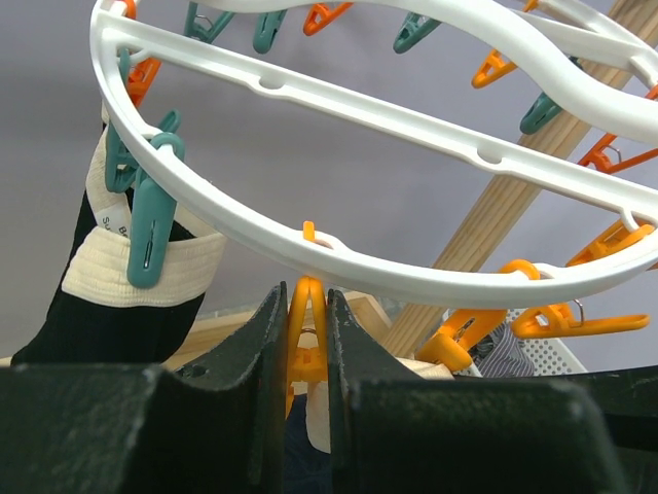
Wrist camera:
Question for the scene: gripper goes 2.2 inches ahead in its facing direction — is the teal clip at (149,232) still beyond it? No.
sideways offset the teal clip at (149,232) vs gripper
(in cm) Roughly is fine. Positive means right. -7
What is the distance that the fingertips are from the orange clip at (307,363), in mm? 25
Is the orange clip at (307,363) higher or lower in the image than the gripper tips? Lower.
